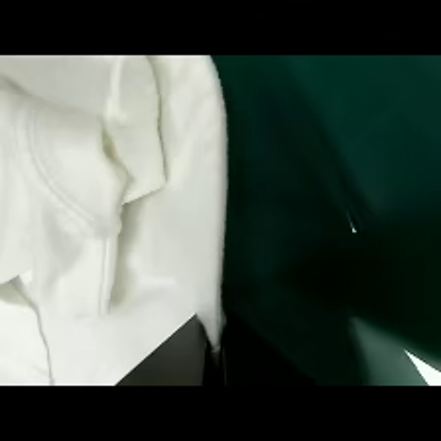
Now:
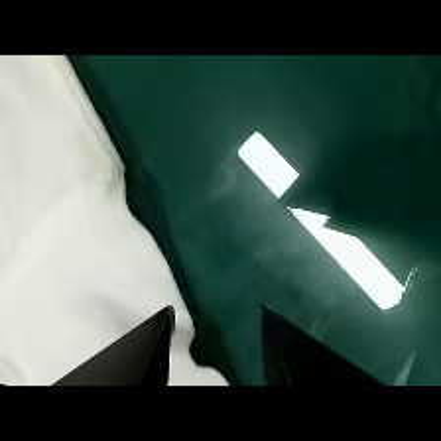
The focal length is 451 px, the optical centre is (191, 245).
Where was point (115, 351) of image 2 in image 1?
on the gripper
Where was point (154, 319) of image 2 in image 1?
on the gripper
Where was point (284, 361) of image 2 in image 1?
on the gripper
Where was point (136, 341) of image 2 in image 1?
on the gripper
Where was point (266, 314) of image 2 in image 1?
on the gripper
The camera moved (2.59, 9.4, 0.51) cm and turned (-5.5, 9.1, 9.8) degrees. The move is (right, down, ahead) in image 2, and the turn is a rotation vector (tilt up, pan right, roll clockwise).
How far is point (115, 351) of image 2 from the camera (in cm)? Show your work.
Match in image 1: it moves with the camera, so can't triangulate
Depth by eye ≈ 14.9 cm
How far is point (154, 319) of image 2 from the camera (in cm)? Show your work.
Match in image 1: it moves with the camera, so can't triangulate
Depth by eye ≈ 18.0 cm
